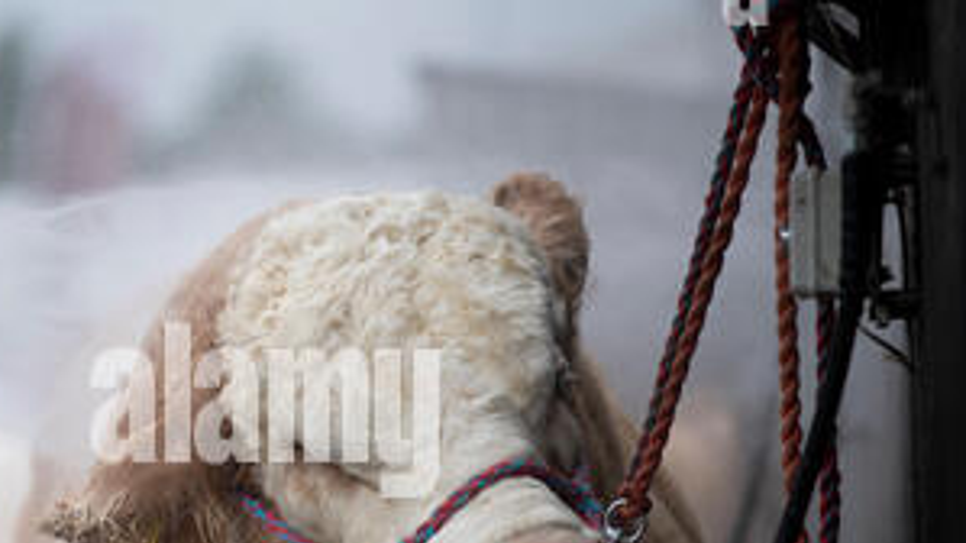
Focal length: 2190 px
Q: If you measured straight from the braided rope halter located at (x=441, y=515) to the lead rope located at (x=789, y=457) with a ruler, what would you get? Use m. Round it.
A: The distance separating the braided rope halter located at (x=441, y=515) and the lead rope located at (x=789, y=457) is roughly 0.4 m.
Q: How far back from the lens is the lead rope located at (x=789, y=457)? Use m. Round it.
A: The lead rope located at (x=789, y=457) lies at roughly 2.3 m from the camera.
